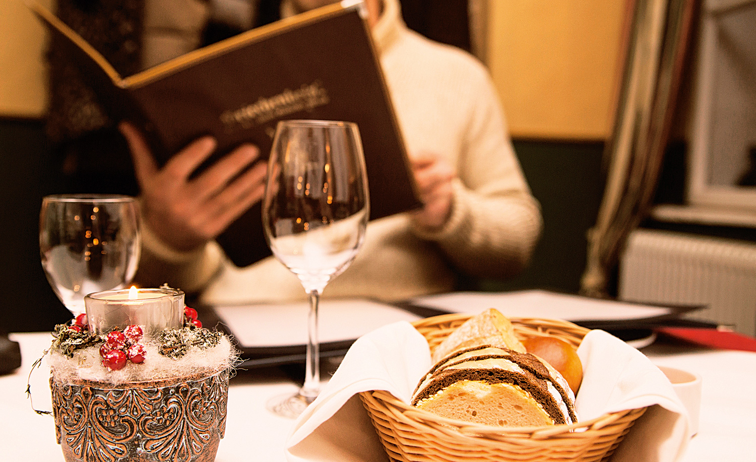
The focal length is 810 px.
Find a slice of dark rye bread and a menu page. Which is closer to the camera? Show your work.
Slice of dark rye bread: at (500, 374), depth ≈ 49.7 cm
Menu page: at (295, 321), depth ≈ 78.6 cm
Comparison: 49.7 < 78.6
Closer to the camera: slice of dark rye bread
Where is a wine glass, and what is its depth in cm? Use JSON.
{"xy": [314, 220], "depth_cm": 62.1}
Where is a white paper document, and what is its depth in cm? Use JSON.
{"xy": [541, 306], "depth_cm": 90.5}
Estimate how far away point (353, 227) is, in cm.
63.0
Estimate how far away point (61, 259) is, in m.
0.63
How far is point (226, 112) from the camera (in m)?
0.85
